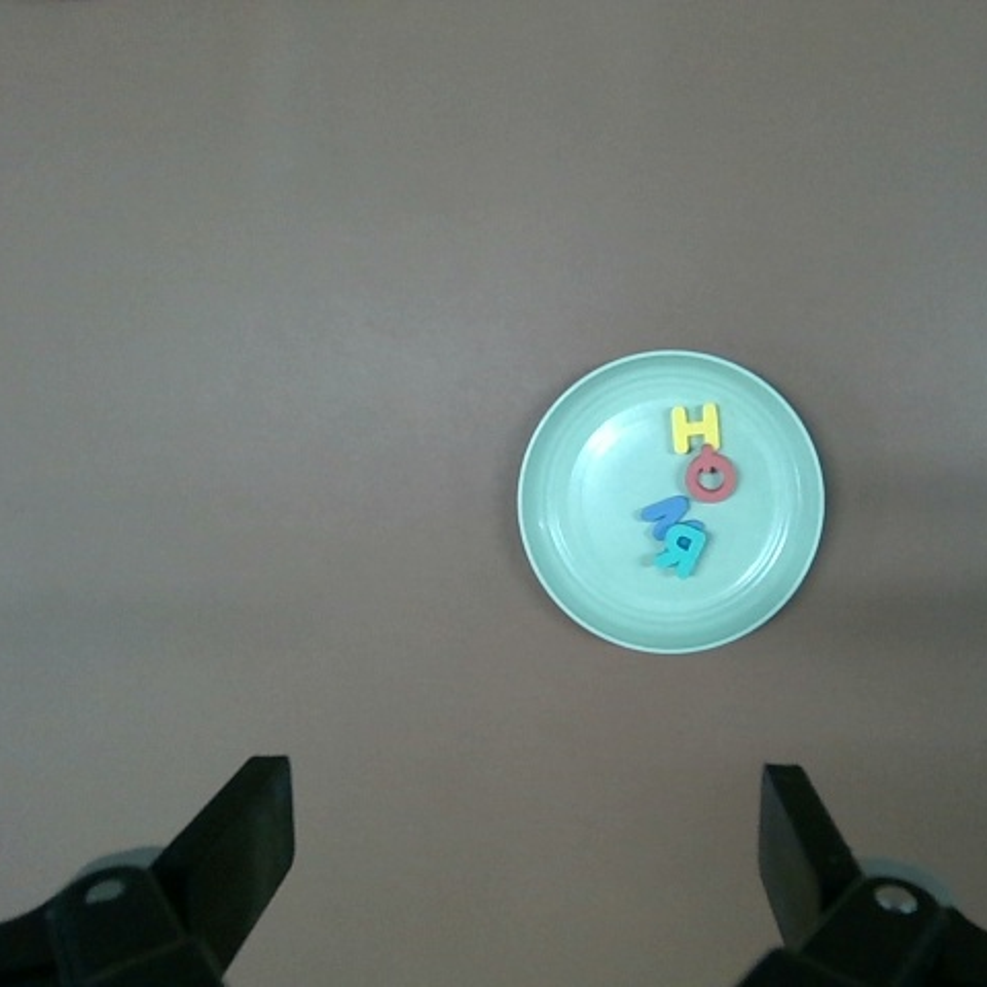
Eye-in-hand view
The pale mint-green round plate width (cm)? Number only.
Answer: 19.8
